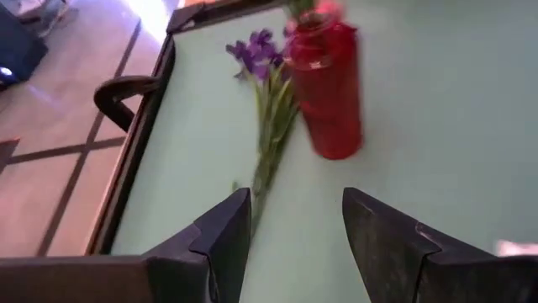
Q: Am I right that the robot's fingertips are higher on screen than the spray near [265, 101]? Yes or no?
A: No
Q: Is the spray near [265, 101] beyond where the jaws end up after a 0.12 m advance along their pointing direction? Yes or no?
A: Yes
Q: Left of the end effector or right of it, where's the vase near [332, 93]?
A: Right
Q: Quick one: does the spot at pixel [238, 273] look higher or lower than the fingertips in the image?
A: Lower
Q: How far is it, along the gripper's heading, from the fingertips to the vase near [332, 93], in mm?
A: Roughly 99 mm
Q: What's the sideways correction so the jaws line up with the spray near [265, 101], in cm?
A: Left 1.8 cm
